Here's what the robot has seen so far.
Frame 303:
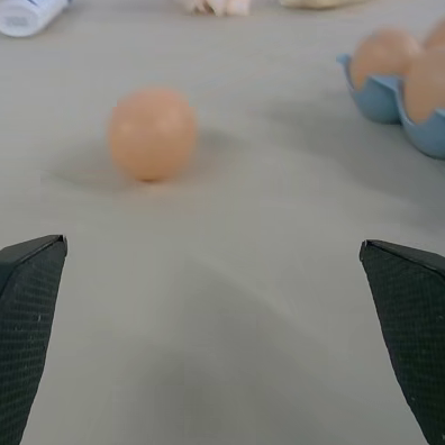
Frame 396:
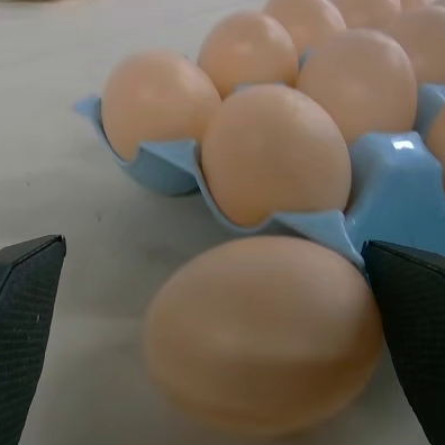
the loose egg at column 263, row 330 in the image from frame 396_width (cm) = 4.8
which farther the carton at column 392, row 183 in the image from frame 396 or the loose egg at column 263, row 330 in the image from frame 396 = carton
